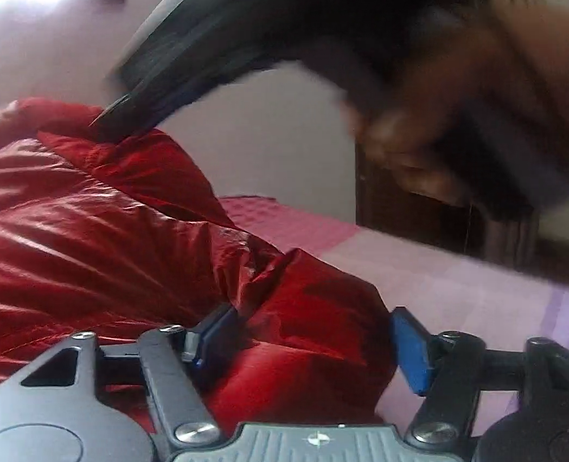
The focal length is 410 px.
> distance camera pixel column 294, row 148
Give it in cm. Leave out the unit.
81.3
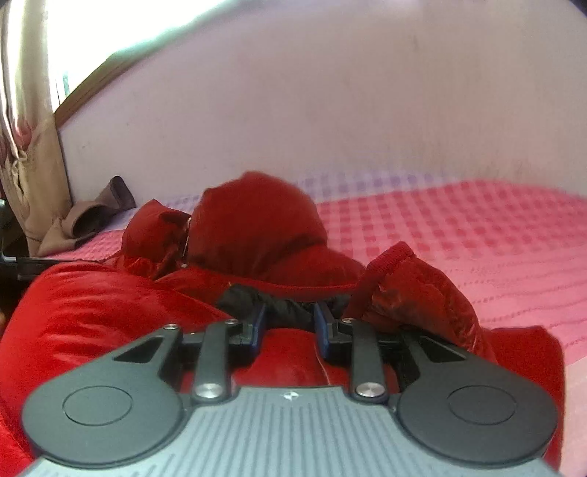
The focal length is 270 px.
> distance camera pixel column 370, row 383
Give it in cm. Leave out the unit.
5.9
